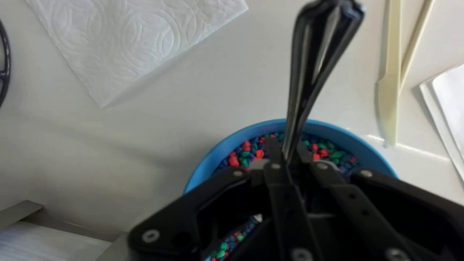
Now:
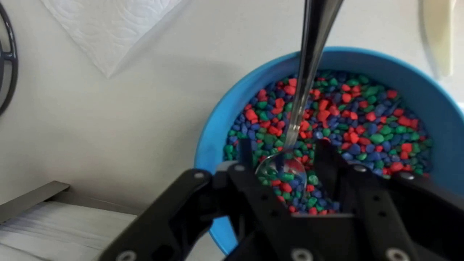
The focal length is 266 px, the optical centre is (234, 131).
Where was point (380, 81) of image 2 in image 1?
[343, 147]
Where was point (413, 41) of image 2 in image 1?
[369, 114]
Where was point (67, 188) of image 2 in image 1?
[41, 209]
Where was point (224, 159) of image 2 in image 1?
hidden
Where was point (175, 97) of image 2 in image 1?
[164, 133]
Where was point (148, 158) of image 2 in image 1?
[129, 187]
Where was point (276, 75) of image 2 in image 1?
[262, 132]
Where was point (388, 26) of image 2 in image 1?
[351, 99]
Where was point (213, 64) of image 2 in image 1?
[203, 109]
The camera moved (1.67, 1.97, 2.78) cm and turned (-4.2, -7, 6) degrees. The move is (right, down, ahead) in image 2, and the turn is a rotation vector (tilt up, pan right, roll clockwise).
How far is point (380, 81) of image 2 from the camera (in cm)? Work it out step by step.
In image 1: (343, 147)
Lens distortion: small
Without the rotation = (343, 147) rotated by (4.2, 7, -6) degrees = (383, 114)
Shift in y = 114 - 81 = 33 px
Pixels from centre = 114 - 131 = -17 px
Depth = (focal length · move down - pixels from centre · move ahead) / shift = (266 · 1.97 - (-17) · 2.78) / 33 = (524.02 - (-47.26)) / 33 = 571.28 / 33 = 17.3 cm
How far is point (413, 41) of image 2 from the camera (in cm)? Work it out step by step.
In image 1: (369, 114)
Lens distortion: small
Without the rotation = (369, 114) rotated by (4.2, 7, -6) degrees = (410, 75)
Shift in y = 75 - 41 = 34 px
Pixels from centre = 75 - 131 = -56 px
Depth = (focal length · move down - pixels from centre · move ahead) / shift = (266 · 1.97 - (-56) · 2.78) / 34 = (524.02 - (-155.68)) / 34 = 679.7 / 34 = 20.0 cm
